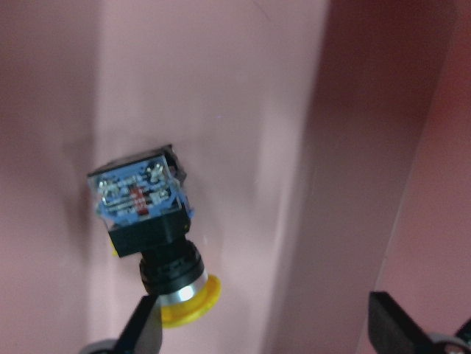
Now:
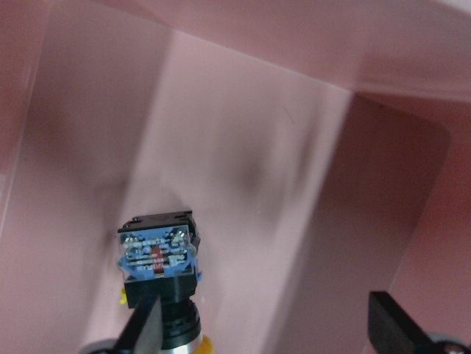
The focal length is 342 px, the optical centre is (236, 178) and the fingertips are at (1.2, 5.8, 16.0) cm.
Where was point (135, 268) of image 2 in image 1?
[116, 213]
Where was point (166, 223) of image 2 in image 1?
[139, 158]
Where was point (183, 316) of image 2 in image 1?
[181, 257]
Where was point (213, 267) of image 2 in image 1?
[207, 202]
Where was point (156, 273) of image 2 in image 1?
[140, 216]
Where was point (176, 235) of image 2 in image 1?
[154, 170]
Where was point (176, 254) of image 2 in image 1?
[157, 191]
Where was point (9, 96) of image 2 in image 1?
out of view
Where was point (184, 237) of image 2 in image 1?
[163, 170]
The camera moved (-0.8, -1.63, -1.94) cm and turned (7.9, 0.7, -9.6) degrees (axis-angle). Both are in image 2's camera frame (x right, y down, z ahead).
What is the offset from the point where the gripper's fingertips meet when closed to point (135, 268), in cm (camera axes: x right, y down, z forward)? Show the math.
In image 1: (116, 213)
Lens distortion: small
With the camera's turn undone = (116, 213) rotated by (-7.9, -0.7, 9.6) degrees = (101, 240)
Parallax in x = 101 - 135 = -34 px
Pixels from centre = 101 - 236 = -135 px
Depth = (focal length * move right - pixels from centre * move ahead) / parallax = (342 * (-0.8) - (-135) * (-1.94)) / (-34) = (-273.6 - 261.9) / (-34) = -535.5 / (-34) = 15.8 cm
Right of the camera = (x - centre x) * depth / focal length = (135 - 236) * 15.8 / 342 = -4.7 cm
Down from the camera = (y - centre y) * depth / focal length = (268 - 178) * 15.8 / 342 = 4.2 cm
From the fingertips = (right, down, depth) - fingertips = (-4.7, 4.2, 15.8) - (1.2, 5.8, 16.0) = (-5.9, -1.6, -0.2) cm
If I closed now, would that point be between the fingertips? no
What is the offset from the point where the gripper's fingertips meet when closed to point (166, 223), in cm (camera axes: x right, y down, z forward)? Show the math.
In image 1: (139, 158)
Lens distortion: small
With the camera's turn undone = (139, 158) rotated by (-7.9, -0.7, 9.6) degrees = (135, 189)
Parallax in y = 189 - 223 = -34 px
Pixels from centre = 189 - 178 = 11 px
Depth = (focal length * move down - pixels from centre * move ahead) / parallax = (342 * (-1.63) - 11 * (-1.94)) / (-34) = (-557.46 - (-21.34)) / (-34) = -536.12 / (-34) = 15.8 cm
Right of the camera = (x - centre x) * depth / focal length = (166 - 236) * 15.8 / 342 = -3.2 cm
Down from the camera = (y - centre y) * depth / focal length = (223 - 178) * 15.8 / 342 = 2.1 cm
From the fingertips = (right, down, depth) - fingertips = (-3.2, 2.1, 15.8) - (1.2, 5.8, 16.0) = (-4.4, -3.7, -0.2) cm
If I closed now, would that point be between the fingertips? no
